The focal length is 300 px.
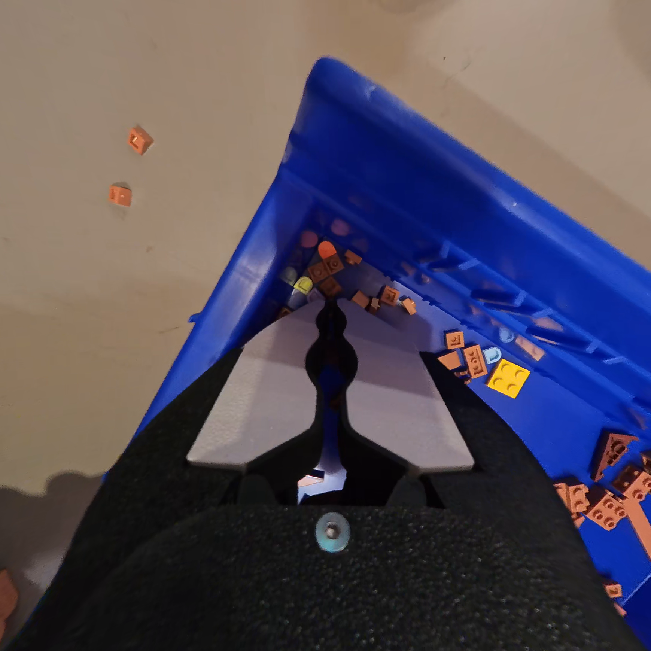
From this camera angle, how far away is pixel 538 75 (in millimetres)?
131

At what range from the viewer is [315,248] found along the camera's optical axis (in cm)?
14.5

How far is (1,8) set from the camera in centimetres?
13.6

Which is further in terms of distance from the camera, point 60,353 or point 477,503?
point 60,353

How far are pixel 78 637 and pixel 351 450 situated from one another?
51mm

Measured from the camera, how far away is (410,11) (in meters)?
0.129

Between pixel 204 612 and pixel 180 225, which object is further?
pixel 180 225

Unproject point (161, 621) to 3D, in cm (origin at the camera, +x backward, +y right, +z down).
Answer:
(-4.2, -2.2, 4.0)

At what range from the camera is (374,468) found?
0.070 metres

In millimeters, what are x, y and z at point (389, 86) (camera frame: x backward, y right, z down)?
(-135, 29, -109)

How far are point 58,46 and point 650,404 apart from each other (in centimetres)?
27.8

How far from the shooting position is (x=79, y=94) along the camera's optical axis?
0.141 meters

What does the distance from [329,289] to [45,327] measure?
0.151 metres

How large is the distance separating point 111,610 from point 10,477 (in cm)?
21.0

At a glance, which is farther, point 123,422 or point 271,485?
point 123,422

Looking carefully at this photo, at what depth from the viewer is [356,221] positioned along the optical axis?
0.320 ft

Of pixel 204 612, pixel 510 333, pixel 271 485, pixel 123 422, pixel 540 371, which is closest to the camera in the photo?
pixel 204 612

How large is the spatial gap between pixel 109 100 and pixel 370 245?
14.1cm

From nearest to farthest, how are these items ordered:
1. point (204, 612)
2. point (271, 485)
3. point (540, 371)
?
point (204, 612) → point (271, 485) → point (540, 371)

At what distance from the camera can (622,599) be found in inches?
6.88

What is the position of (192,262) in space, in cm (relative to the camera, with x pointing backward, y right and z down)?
(-15.3, -6.6, -3.2)

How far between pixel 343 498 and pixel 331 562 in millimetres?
137

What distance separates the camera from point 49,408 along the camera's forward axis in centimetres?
17.1
